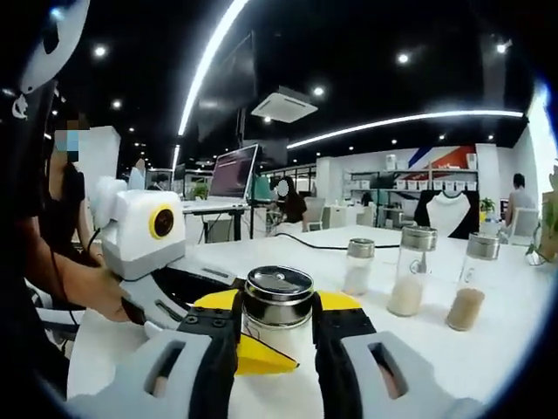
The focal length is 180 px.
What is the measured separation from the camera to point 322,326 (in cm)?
7.0

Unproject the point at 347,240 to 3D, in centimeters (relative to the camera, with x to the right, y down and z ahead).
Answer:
(26.7, 11.9, 65.9)

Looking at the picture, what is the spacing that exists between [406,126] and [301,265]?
16.839 ft

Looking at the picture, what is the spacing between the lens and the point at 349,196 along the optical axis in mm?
5563

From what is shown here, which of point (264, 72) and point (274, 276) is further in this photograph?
point (264, 72)

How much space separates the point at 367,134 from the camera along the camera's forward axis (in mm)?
4691

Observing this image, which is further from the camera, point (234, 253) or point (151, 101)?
point (151, 101)

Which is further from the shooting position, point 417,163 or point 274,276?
point 417,163

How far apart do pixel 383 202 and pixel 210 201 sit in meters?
3.561

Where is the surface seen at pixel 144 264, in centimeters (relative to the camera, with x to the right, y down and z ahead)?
(-9.7, 4.0, 10.4)

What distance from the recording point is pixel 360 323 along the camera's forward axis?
6.5 cm

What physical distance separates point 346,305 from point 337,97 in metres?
3.835

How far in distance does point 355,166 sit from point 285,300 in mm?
6035

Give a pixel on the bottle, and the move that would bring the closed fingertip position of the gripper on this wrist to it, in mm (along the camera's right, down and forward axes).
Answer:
(277, 314), offset (-11, 4, -36)

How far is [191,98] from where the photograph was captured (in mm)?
2418

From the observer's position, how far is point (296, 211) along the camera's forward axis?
2.451 meters

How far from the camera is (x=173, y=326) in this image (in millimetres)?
81

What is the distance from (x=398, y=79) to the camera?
6.481ft
